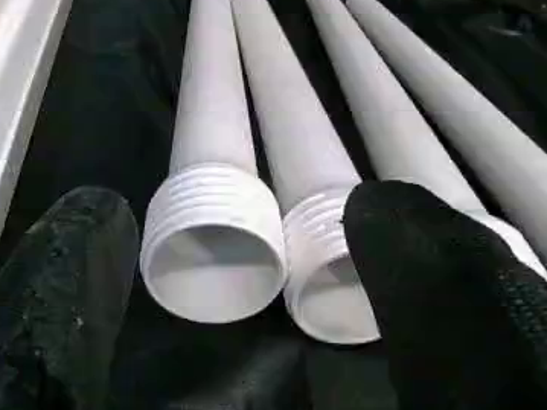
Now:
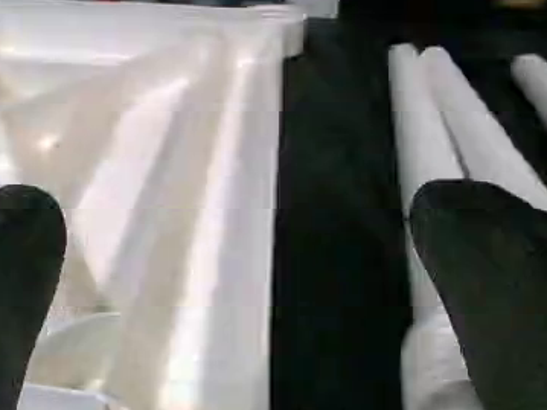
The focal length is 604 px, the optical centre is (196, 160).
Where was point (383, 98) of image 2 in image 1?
[183, 2]
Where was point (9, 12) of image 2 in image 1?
out of view
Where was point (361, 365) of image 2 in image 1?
hidden
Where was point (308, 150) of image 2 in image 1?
[97, 38]
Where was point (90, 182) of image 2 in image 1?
out of view
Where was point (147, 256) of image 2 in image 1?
out of view
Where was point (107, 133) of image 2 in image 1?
out of view
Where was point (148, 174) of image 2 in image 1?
out of view
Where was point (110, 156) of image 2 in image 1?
out of view
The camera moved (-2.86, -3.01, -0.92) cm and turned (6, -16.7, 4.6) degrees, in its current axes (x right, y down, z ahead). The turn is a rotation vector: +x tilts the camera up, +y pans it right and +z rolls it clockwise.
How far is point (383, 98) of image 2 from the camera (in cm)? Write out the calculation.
In image 1: (183, 2)
Lens distortion: small
Corrected for the turn = (183, 2) rotated by (-6, 16.7, -4.6) degrees = (351, 59)
Disparity in y = 59 - 98 = -39 px
Pixels from centre = 59 - 160 = -101 px
Depth = (focal length · move down - pixels from centre · move ahead) / disparity = (604 · (-3.01) - (-101) · (-0.92)) / (-39) = (-1818.04 - 92.92) / (-39) = -1910.96 / (-39) = 49.0 cm
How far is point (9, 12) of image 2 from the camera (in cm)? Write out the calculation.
In image 1: out of view, so can't triangulate
Depth ≈ 60.7 cm
